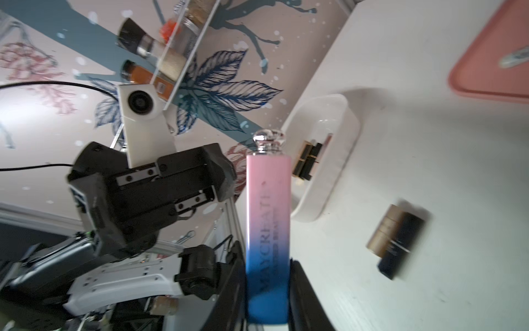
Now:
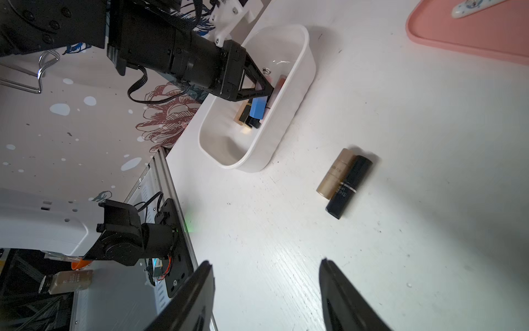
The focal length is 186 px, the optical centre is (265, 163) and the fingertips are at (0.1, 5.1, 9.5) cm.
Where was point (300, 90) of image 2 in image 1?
[345, 147]
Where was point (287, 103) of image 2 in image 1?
[333, 159]
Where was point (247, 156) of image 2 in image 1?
[298, 208]
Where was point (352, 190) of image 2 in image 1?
[404, 250]
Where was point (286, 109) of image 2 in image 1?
[333, 165]
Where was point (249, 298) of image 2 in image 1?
out of view
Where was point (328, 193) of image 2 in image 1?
[378, 250]
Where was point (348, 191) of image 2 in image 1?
[400, 250]
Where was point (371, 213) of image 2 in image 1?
[430, 278]
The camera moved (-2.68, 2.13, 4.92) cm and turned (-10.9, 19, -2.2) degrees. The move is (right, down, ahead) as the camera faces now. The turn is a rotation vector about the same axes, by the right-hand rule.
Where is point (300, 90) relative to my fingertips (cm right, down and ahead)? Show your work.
Same point in image 1: (345, 147)
Lens distortion: small, but non-square pixels can throw off triangulation
Estimated depth ≈ 30.1 cm
Right of the camera ≈ 5.7 cm
Down from the camera ≈ -11.0 cm
From the fingertips = (right, down, depth) - fingertips = (5.7, -11.0, 30.1) - (0.1, 5.1, 9.5) = (5.6, -16.1, 20.6) cm
If I closed now, would that point be between the fingertips? no
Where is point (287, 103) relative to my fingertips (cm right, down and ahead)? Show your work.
Same point in image 1: (333, 159)
Lens distortion: small, but non-square pixels can throw off triangulation
Estimated depth ≈ 28.8 cm
Right of the camera ≈ 3.4 cm
Down from the camera ≈ -8.7 cm
From the fingertips = (right, down, depth) - fingertips = (3.4, -8.7, 28.8) - (0.1, 5.1, 9.5) = (3.3, -13.8, 19.3) cm
If I closed now, would that point be between the fingertips? no
